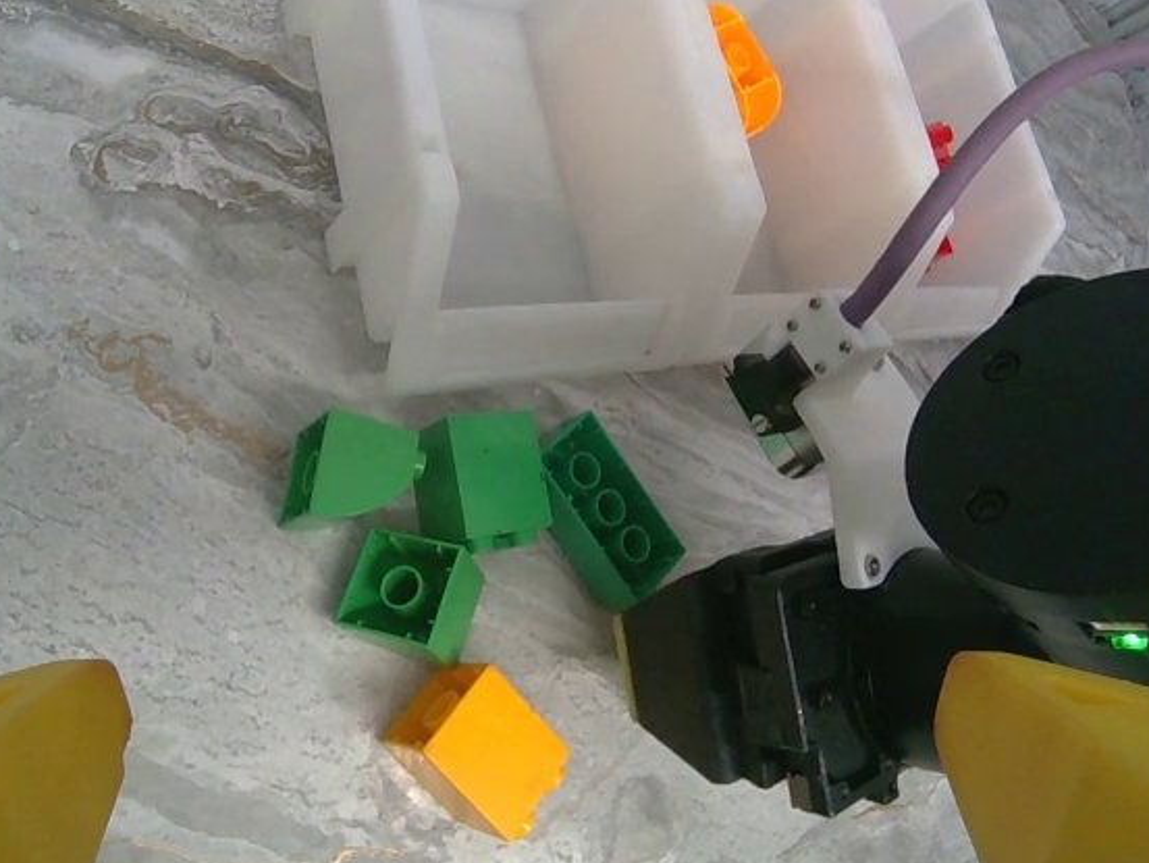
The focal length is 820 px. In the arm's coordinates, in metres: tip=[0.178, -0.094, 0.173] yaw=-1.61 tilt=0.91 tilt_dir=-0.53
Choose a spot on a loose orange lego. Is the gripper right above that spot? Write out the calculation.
Loose orange lego: pixel (476, 749)
Going straight down, the gripper lands at: (223, 686)
Error right in the image ~ 0.065 m
Error up in the image ~ -0.016 m
Image right, in the arm's axes = (cos(yaw), sin(yaw)) = (cos(-1.61), sin(-1.61)) = (-0.039, -0.999)
Image up, in the arm's axes = (-sin(yaw), cos(yaw)) = (0.999, -0.039)
Move = error right * image right + error up * image up = 0.065 * (-0.039, -0.999) + (-0.016) * (0.999, -0.039) = (-0.019, -0.064) m
Goal = tip + move = (0.178, -0.094) + (-0.019, -0.064) = (0.159, -0.158) m
Length of the move = sqrt((-0.019)**2 + (-0.064)**2) = 0.067 m
Lined up (within 0.02 m)? 0.067 >= 0.02, so no
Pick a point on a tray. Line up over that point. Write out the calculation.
Tray: pixel (528, 127)
Going straight down, the gripper lands at: (223, 686)
Error right in the image ~ 0.097 m
Error up in the image ~ 0.221 m
Image right, in the arm's axes = (cos(yaw), sin(yaw)) = (cos(-1.61), sin(-1.61)) = (-0.039, -0.999)
Image up, in the arm's axes = (-sin(yaw), cos(yaw)) = (0.999, -0.039)
Move = error right * image right + error up * image up = 0.097 * (-0.039, -0.999) + 0.221 * (0.999, -0.039) = (0.217, -0.106) m
Goal = tip + move = (0.178, -0.094) + (0.217, -0.106) = (0.395, -0.200) m
Length of the move = sqrt(0.217**2 + (-0.106)**2) = 0.242 m
Lined up before the move (within 0.02 m)? 0.242 >= 0.02, so no
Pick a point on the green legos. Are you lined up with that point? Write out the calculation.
Green legos: pixel (481, 475)
Going straight down, the gripper lands at: (223, 686)
Error right in the image ~ 0.064 m
Error up in the image ~ 0.063 m
Image right, in the arm's axes = (cos(yaw), sin(yaw)) = (cos(-1.61), sin(-1.61)) = (-0.039, -0.999)
Image up, in the arm's axes = (-sin(yaw), cos(yaw)) = (0.999, -0.039)
Move = error right * image right + error up * image up = 0.064 * (-0.039, -0.999) + 0.063 * (0.999, -0.039) = (0.060, -0.066) m
Goal = tip + move = (0.178, -0.094) + (0.060, -0.066) = (0.238, -0.160) m
Length of the move = sqrt(0.060**2 + (-0.066)**2) = 0.089 m
Lined up (within 0.02 m)? 0.089 >= 0.02, so no
